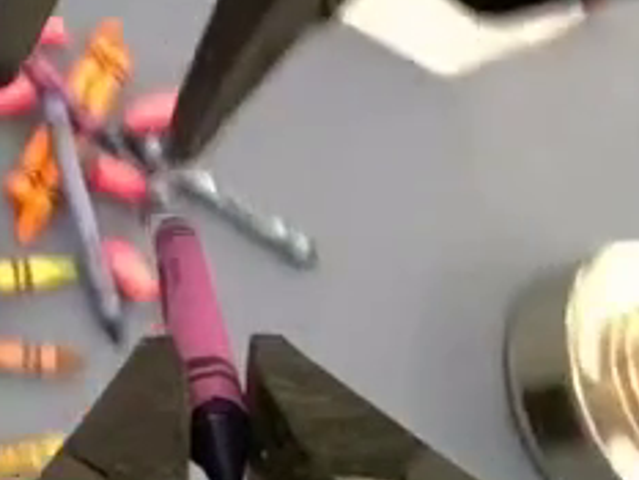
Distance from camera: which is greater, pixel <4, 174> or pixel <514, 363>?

From the camera's viewpoint, the farther of pixel <4, 174> and pixel <514, 363> is pixel <514, 363>.

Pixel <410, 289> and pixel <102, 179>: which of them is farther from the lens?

Of pixel <410, 289> and pixel <102, 179>, the camera is farther from pixel <410, 289>.

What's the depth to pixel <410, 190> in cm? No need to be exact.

In camera coordinates, pixel <410, 190> has a depth of 42cm.

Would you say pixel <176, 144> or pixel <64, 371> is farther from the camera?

Between pixel <64, 371> and pixel <176, 144>, the one that lies farther from the camera is pixel <64, 371>.

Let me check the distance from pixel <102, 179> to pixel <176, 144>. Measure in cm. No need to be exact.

distance from pixel <102, 179> to pixel <176, 144> is roughly 17cm

